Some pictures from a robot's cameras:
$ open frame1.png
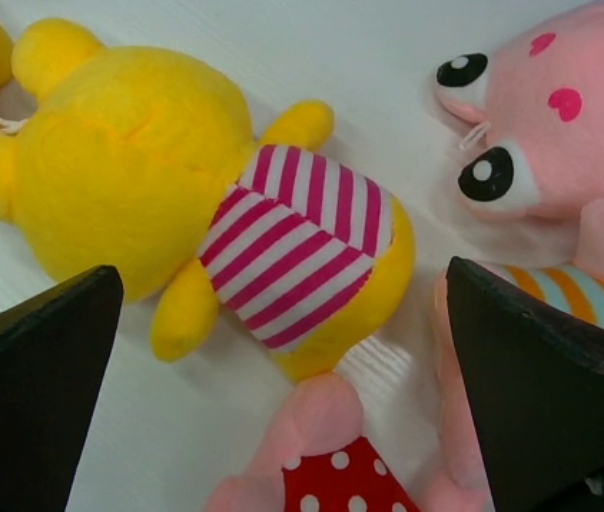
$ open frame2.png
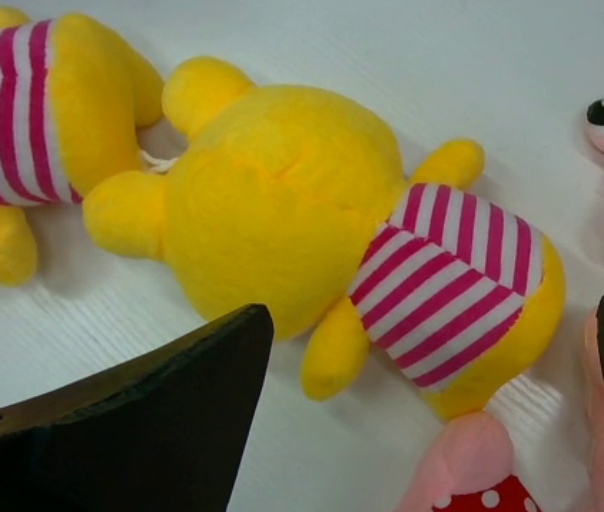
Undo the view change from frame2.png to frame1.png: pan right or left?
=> left
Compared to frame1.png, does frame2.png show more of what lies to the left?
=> yes
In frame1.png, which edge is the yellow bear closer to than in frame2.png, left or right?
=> left
